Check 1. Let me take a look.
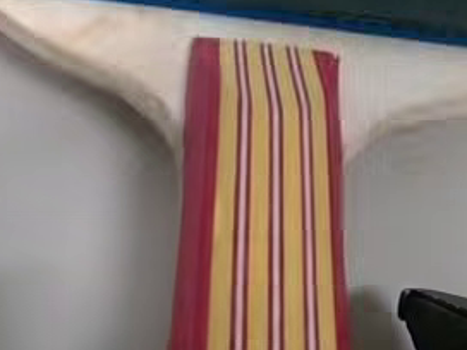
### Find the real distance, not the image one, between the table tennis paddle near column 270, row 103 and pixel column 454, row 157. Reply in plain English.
Estimated: 5.0 cm.

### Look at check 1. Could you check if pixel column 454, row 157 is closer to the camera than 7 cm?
No

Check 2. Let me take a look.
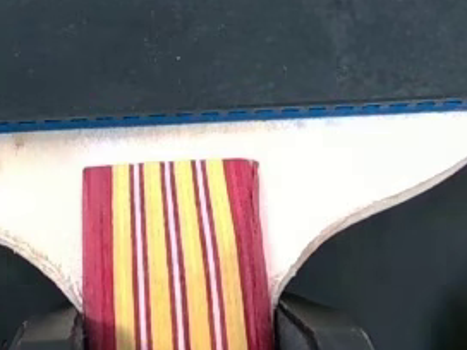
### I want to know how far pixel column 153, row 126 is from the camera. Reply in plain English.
Somewhere near 10.5 cm.

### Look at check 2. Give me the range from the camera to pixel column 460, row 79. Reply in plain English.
Close to 11.4 cm.

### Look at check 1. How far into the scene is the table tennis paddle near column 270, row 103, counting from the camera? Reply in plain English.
The camera is 11.5 cm from the table tennis paddle near column 270, row 103.

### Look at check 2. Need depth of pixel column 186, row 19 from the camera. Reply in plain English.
The camera is 11.2 cm from pixel column 186, row 19.

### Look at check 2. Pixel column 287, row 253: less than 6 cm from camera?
No

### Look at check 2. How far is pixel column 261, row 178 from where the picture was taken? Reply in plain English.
Roughly 10.2 cm.

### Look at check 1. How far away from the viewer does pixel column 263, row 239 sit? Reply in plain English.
Close to 9.7 cm.

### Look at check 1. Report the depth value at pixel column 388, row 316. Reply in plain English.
That's 12.1 cm.

